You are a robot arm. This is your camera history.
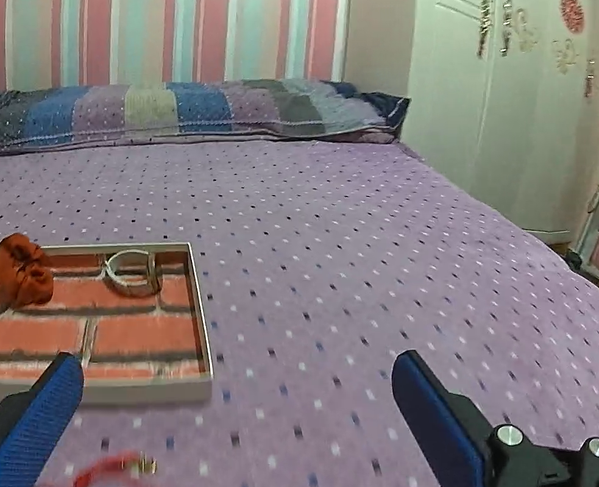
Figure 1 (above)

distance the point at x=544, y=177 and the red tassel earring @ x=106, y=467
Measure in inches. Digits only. 82.8
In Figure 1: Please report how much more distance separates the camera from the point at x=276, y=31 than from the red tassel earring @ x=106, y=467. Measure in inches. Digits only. 53.1
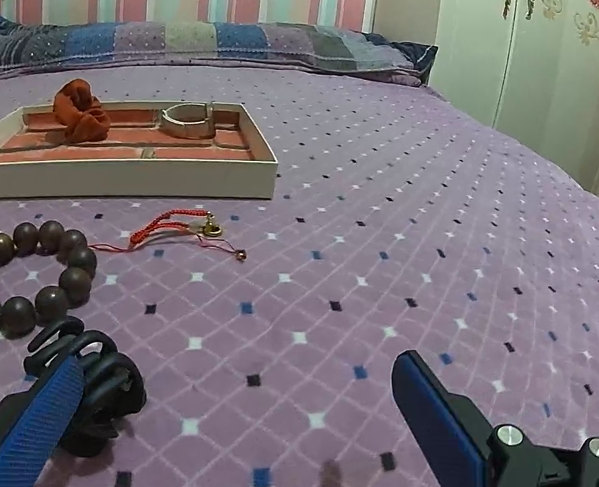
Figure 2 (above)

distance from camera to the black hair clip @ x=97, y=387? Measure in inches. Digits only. 4.1
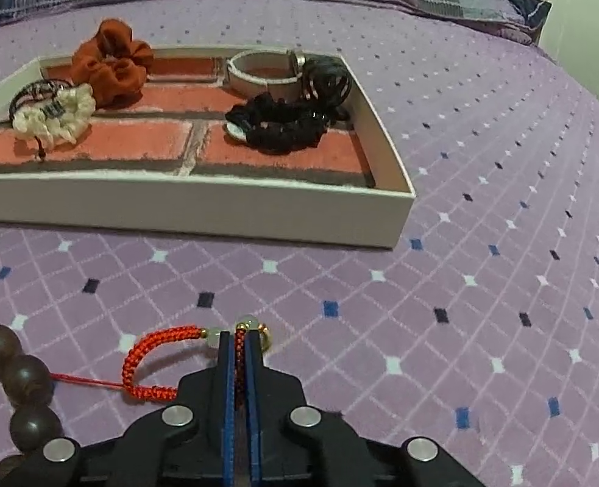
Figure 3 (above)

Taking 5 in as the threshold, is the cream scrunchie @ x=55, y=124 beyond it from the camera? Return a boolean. true
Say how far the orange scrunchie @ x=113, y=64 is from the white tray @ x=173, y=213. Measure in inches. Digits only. 7.9
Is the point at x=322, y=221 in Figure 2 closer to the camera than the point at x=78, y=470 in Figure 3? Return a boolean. false
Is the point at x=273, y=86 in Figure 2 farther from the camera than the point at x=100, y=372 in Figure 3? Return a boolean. true
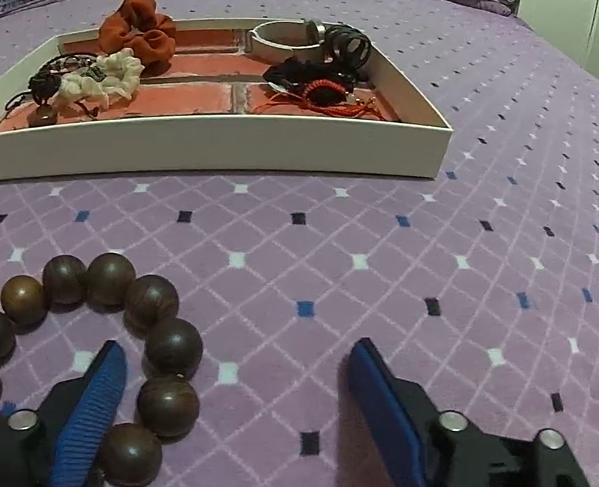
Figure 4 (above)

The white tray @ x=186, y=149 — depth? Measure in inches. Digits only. 7.3
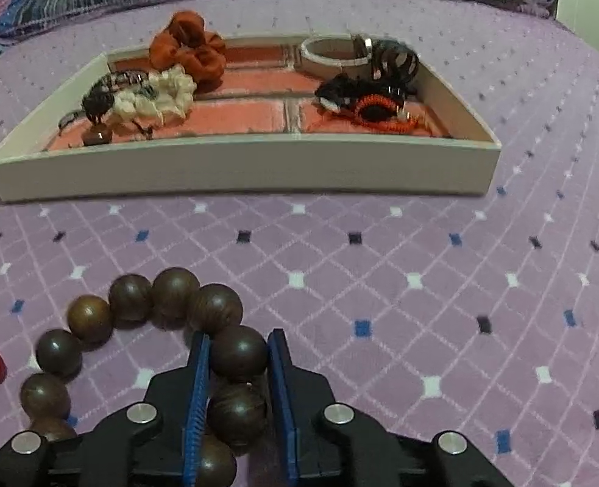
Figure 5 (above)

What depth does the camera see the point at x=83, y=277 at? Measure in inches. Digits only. 6.2
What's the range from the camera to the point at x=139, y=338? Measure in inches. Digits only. 5.3
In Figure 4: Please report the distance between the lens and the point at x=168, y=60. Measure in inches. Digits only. 11.4
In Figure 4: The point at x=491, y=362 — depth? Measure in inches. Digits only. 5.1
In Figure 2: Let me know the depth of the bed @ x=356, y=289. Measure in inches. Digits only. 9.3
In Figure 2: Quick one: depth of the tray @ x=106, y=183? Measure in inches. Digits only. 11.1
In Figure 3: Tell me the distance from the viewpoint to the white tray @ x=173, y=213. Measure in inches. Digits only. 6.7
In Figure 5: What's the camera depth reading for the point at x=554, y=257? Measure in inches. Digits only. 6.8
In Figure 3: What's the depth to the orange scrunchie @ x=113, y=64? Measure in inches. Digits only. 10.7
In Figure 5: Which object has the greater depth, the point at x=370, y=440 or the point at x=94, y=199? point at x=94, y=199
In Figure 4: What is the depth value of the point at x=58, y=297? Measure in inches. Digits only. 4.6
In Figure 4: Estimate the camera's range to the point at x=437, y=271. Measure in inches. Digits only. 6.4
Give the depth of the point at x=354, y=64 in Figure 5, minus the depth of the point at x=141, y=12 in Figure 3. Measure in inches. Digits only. -12.8
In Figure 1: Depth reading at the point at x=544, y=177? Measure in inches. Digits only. 65.3
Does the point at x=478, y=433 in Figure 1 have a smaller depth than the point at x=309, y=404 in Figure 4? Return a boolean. true
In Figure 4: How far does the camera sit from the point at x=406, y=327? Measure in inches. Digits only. 5.5
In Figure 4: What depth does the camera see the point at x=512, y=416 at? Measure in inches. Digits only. 4.5
